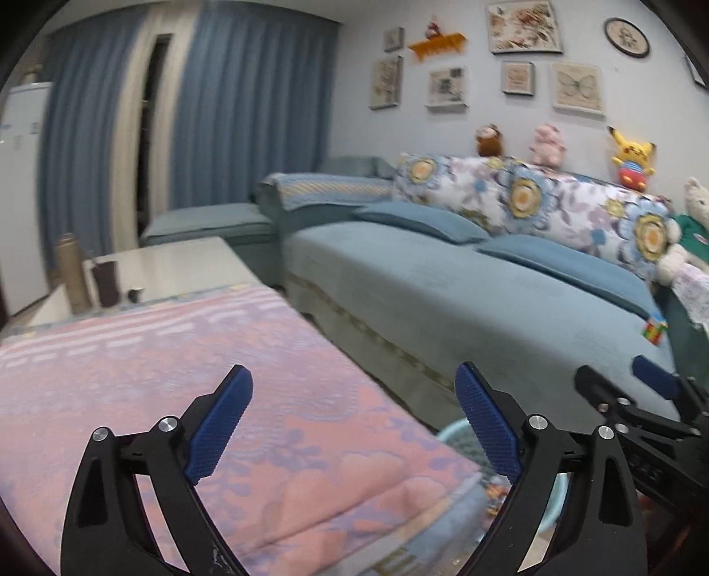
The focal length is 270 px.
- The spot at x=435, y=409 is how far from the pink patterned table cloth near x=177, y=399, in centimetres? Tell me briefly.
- Close to 61.2 cm.
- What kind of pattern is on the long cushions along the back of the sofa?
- They have a floral pattern with large blue and yellow flowers on a white background.
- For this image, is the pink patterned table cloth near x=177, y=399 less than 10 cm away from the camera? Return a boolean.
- False
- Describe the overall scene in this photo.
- This is a living room with a long blue-green sofa, plush toys along its back, and framed pictures on a white wall. Tall curtains hang in the far corner, and a pink patterned cloth covers a surface in the foreground. Black gripper jaws with blue pads are visible along the bottom and right of the view.
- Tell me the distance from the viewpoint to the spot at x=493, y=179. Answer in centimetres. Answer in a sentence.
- It's 100.1 cm away.
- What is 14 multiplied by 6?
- 14 multiplied by 6 is 84.
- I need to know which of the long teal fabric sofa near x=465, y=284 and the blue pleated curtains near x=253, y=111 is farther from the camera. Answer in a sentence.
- My answer is the blue pleated curtains.
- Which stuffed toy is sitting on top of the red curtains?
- None; the curtains are blue and cream, with no toy on them.
